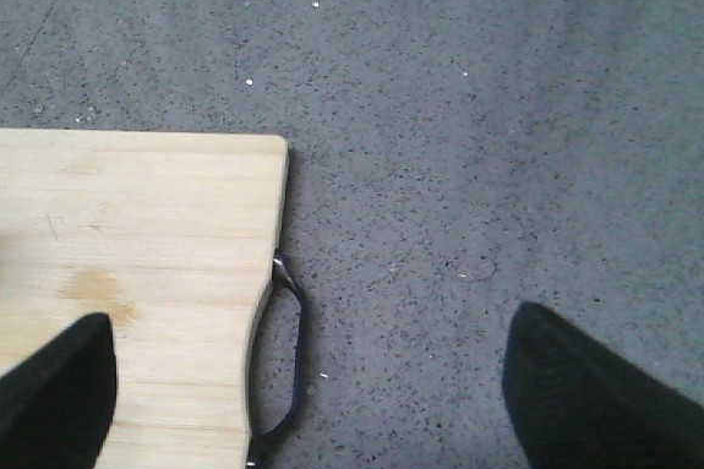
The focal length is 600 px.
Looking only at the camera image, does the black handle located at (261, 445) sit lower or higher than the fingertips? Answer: Lower
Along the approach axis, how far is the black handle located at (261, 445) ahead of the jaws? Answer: 11.0 centimetres
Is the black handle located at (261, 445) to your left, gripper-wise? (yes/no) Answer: Yes
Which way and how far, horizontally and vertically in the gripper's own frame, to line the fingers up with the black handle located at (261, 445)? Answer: 2.3 centimetres left, 12.8 centimetres down
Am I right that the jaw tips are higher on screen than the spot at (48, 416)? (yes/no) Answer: Yes
